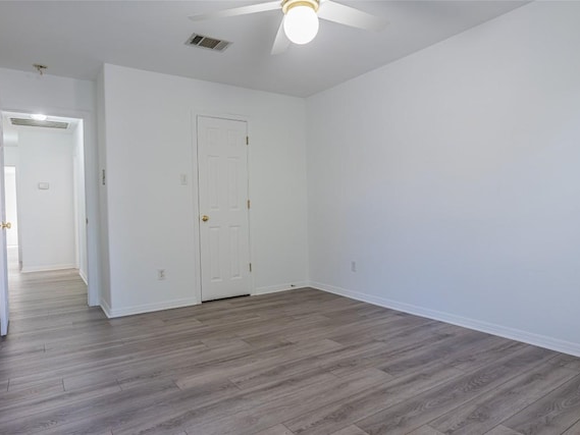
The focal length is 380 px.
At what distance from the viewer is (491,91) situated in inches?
122

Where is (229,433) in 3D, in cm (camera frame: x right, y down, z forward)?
(-29, 104, 181)

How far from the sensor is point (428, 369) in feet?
8.22

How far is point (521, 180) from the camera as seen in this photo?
116 inches

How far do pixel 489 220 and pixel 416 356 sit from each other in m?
1.30

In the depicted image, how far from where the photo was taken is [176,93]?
421 centimetres

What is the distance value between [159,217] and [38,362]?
1.81m

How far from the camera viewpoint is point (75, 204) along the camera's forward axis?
23.2 ft

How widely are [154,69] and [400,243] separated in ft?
10.5

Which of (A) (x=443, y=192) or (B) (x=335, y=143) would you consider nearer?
(A) (x=443, y=192)

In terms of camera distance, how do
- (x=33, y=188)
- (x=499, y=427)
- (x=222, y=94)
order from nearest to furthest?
(x=499, y=427)
(x=222, y=94)
(x=33, y=188)

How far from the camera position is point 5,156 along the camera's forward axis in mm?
8496

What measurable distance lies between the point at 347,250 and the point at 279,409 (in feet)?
9.08

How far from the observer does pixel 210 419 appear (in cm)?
193

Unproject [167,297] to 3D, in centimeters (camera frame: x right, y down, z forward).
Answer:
(-137, 90, 417)

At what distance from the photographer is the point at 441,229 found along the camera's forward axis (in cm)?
353

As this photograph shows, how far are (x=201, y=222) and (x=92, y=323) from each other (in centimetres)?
153

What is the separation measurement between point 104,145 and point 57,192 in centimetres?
437

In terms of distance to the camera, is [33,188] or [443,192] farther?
[33,188]

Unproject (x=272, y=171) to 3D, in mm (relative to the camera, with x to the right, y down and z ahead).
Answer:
(-231, -609, 4985)

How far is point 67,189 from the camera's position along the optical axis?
746cm

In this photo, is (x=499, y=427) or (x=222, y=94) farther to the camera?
(x=222, y=94)

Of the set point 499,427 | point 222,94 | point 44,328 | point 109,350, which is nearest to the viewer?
point 499,427
